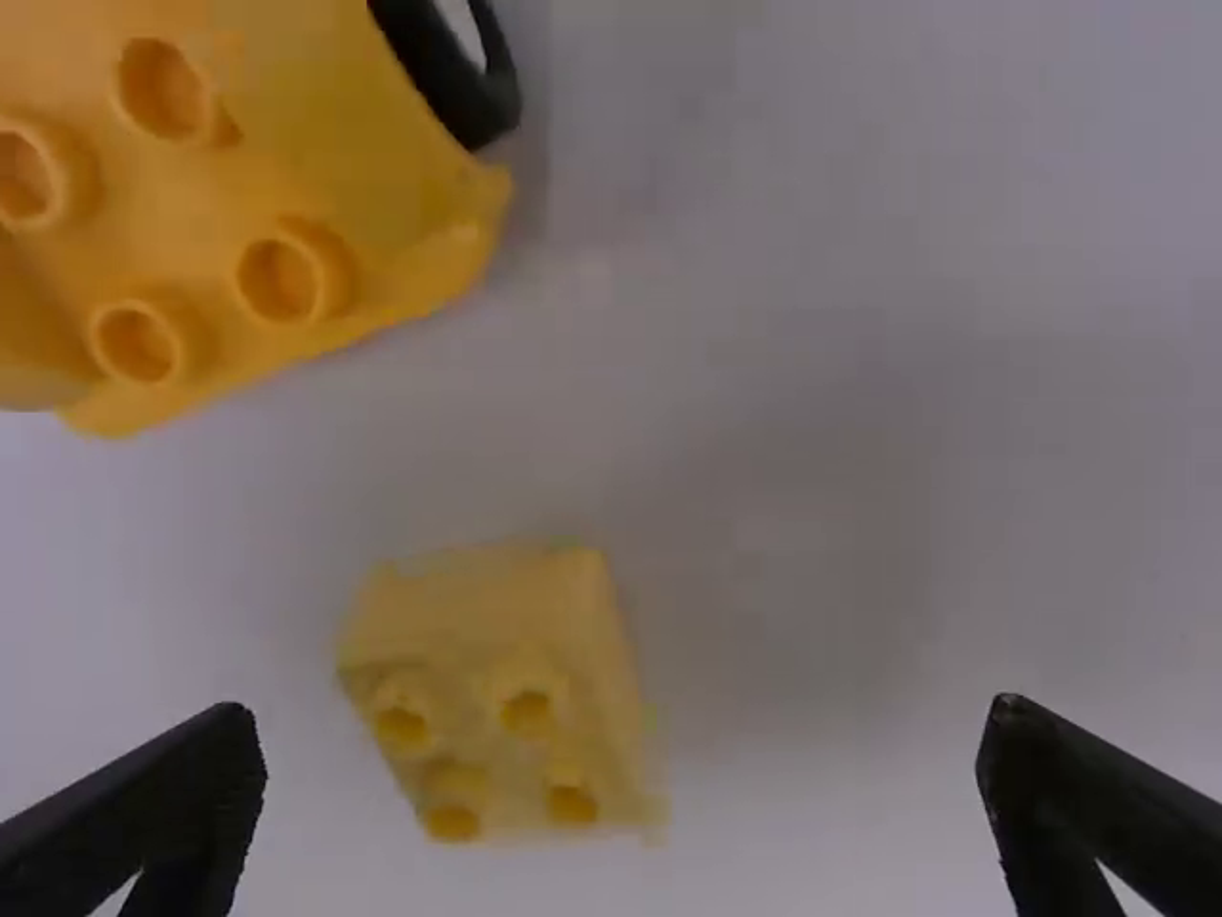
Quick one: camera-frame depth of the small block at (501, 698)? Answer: Somewhere near 0.091 meters.
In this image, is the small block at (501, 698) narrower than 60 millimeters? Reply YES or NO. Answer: YES
